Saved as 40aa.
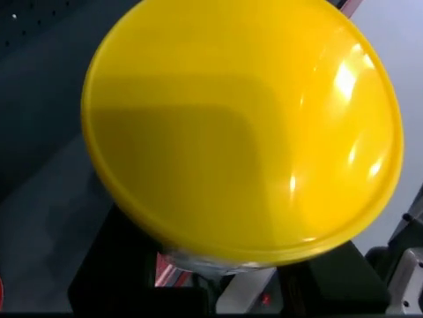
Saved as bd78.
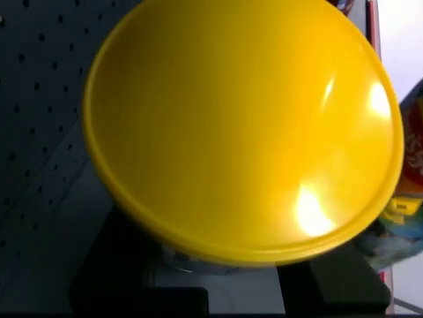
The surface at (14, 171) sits 215 mm from the camera.
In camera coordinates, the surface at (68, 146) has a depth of 270 mm.
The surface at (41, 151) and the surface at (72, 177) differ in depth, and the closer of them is the surface at (41, 151).
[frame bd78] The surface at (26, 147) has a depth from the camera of 221 mm.
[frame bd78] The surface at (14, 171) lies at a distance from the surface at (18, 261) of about 82 mm.
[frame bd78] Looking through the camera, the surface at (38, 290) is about 232 mm away.
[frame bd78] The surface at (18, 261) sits 236 mm from the camera.
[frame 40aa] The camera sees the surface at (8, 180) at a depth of 282 mm.
